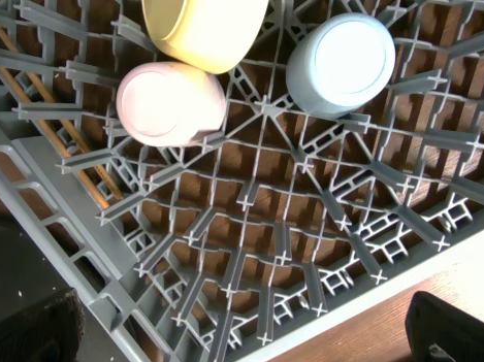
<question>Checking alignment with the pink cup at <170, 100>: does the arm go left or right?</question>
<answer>left</answer>
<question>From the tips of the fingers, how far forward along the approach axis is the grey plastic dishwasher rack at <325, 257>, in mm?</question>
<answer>about 219 mm</answer>
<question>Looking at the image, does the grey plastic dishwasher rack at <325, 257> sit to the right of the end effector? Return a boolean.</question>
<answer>true</answer>
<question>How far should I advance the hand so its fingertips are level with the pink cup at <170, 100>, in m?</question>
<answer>about 0.162 m</answer>
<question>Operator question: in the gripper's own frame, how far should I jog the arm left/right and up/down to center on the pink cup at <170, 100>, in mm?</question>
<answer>49 mm to the left, then 28 mm up</answer>
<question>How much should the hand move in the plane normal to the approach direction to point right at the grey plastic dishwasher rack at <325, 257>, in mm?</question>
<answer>89 mm to the right, then 145 mm down</answer>
